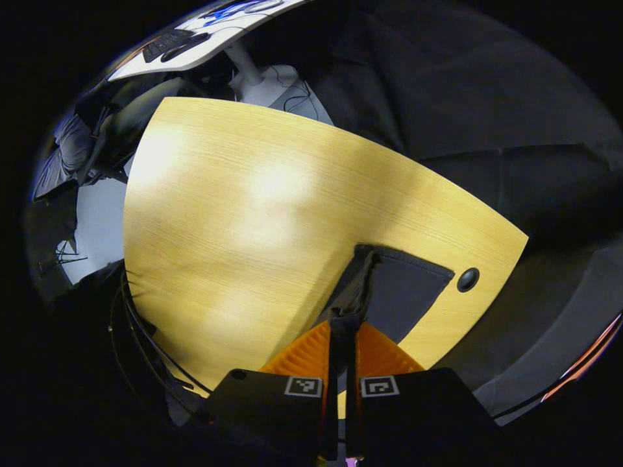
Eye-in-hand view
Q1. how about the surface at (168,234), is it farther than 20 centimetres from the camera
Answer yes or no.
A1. yes

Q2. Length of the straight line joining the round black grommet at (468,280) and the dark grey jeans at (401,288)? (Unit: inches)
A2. Looks like 5.7 inches.

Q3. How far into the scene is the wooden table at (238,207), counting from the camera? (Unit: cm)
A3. The depth is 26.0 centimetres.

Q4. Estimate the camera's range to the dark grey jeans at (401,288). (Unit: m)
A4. Somewhere near 0.273 metres.

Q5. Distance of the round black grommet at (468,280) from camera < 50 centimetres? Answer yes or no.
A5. yes

